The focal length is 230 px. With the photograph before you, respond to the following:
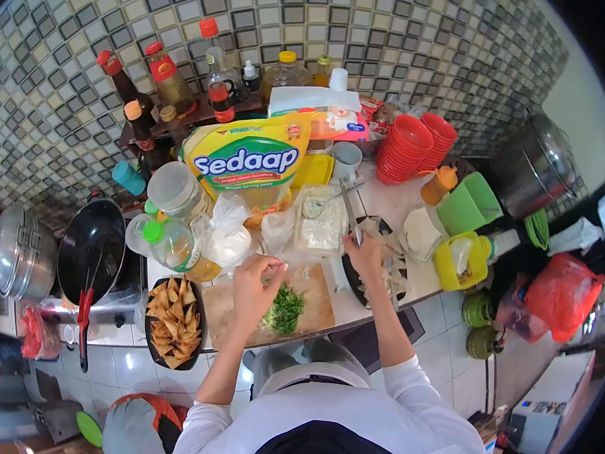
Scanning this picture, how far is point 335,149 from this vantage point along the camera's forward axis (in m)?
0.588

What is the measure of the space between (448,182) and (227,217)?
1.754 feet

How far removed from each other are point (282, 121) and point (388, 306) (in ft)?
1.159

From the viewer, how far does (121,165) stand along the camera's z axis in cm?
37.8

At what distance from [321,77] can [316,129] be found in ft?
0.636

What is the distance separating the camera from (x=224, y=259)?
0.427 metres

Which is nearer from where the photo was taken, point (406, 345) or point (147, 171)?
point (406, 345)

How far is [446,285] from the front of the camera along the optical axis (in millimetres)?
479

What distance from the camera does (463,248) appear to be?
0.464 m

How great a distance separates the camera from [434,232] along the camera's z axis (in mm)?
535

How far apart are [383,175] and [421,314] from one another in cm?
118.4

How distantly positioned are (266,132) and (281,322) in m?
0.329

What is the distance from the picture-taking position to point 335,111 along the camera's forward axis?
389mm

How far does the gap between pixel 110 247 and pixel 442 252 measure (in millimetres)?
946

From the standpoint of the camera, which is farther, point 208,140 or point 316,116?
point 316,116

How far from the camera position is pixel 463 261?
1.500 feet

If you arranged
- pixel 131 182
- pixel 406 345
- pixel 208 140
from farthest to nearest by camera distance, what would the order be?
pixel 131 182, pixel 406 345, pixel 208 140

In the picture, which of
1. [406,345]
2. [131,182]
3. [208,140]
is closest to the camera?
[208,140]

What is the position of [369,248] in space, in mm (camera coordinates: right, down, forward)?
(132, 40, 440)

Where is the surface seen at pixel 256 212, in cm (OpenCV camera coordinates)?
(-9.2, -2.9, 46.4)

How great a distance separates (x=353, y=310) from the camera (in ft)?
1.636

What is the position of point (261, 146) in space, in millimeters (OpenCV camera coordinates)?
(-62, -125, 342)

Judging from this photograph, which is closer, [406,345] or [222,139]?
[222,139]
